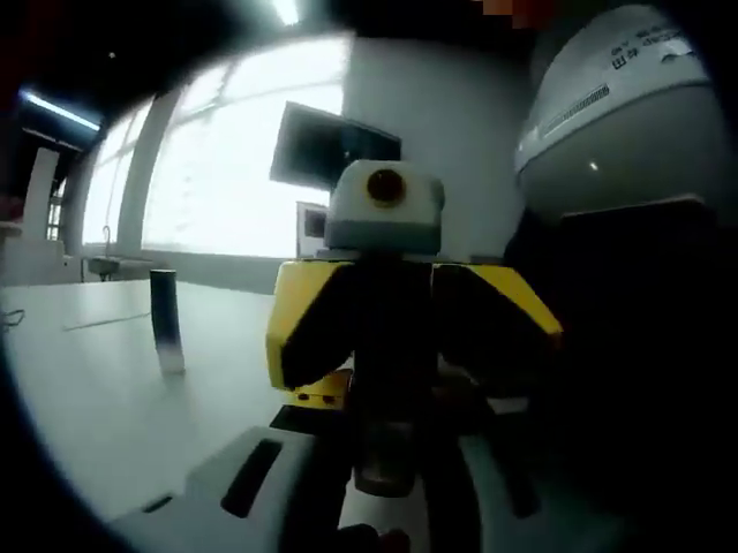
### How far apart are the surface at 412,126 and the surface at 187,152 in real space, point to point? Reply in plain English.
Measured point to point, the surface at 412,126 and the surface at 187,152 are 5.7 ft apart.

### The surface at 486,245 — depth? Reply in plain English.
Along the camera's viewing axis, the surface at 486,245 is 3.8 ft out.

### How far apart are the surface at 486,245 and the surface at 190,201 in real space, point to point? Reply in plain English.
The segment joining the surface at 486,245 and the surface at 190,201 has a length of 6.4 ft.

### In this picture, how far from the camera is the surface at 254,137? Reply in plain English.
From where the picture was taken, the surface at 254,137 is about 4.4 ft away.

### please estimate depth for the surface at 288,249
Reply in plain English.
From where the picture was taken, the surface at 288,249 is about 4.3 ft away.

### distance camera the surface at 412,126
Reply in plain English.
The surface at 412,126 is at a depth of 4.0 ft.

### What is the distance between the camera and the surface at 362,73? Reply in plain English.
Relative to the camera, the surface at 362,73 sits at a depth of 4.1 ft.

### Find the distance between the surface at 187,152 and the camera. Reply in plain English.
The distance from the camera to the surface at 187,152 is 4.5 ft.

